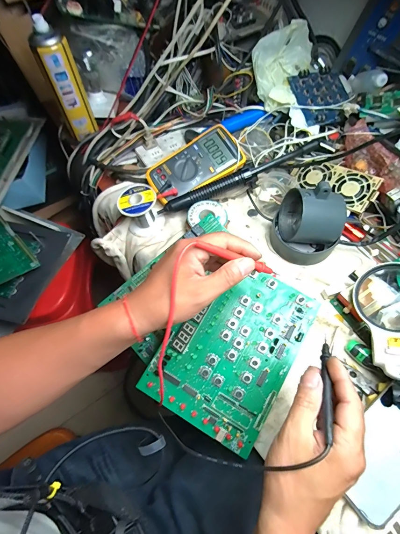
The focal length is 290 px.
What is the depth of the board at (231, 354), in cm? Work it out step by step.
Opposite edges: (268, 274), (194, 427)
Actual span ≈ 22.2 cm
Span in the image = √((268 - 194)² + (427 - 274)²) = 170 px
Distance from the camera = focal length · actual span / span in the image = 290 · 22.2 / 170 = 37.9 cm
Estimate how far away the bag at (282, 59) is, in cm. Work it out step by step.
Opposite edges: (293, 20), (293, 104)
Actual span ≈ 17.1 cm
Span in the image = 104 - 20 = 84 px
Distance from the camera = focal length · actual span / span in the image = 290 · 17.1 / 84 = 59.0 cm
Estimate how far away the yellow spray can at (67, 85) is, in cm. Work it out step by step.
Opposite edges: (34, 13), (92, 133)
Actual span ≈ 26.4 cm
Span in the image = √((92 - 34)² + (133 - 13)²) = 133 px
Distance from the camera = focal length · actual span / span in the image = 290 · 26.4 / 133 = 57.6 cm
